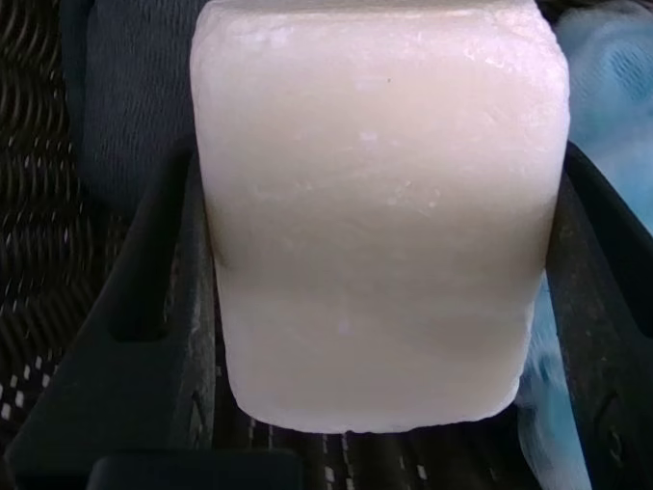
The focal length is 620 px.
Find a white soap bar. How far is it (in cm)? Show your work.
Pixel: (381, 94)
Edges: (208, 215), (554, 205)
Size in the image = √((554 − 208)² + (215 − 205)²) = 346 px
Actual size ≈ 5.5 cm
Distance from the camera = focal length × actual size / size in the image = 620 × 5.5 / 346 = 9.9 cm
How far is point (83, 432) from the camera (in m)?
0.065
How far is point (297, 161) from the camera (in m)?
0.095
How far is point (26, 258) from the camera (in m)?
0.185
